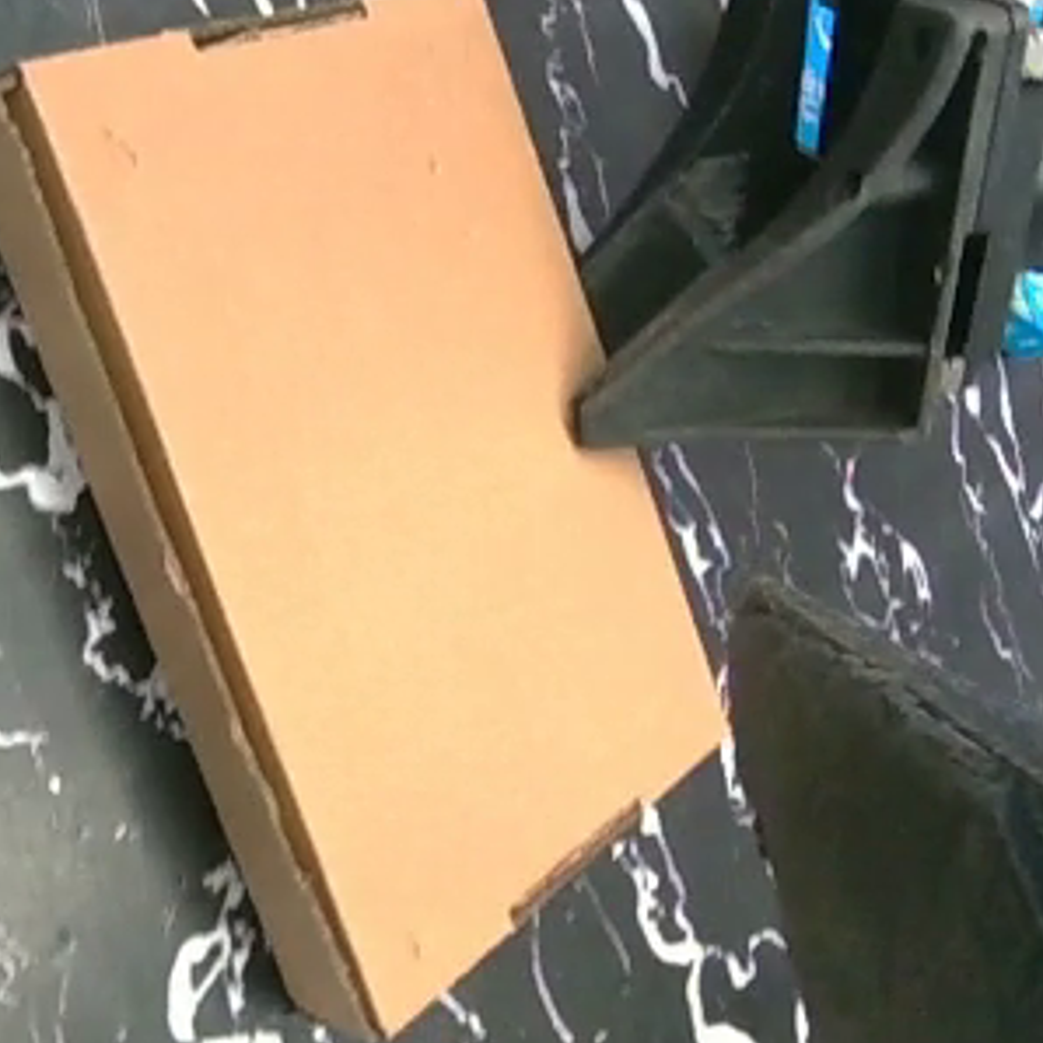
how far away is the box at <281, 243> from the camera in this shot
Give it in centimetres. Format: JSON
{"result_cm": 27.6}
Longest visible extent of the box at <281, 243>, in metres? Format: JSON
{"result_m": 0.197}
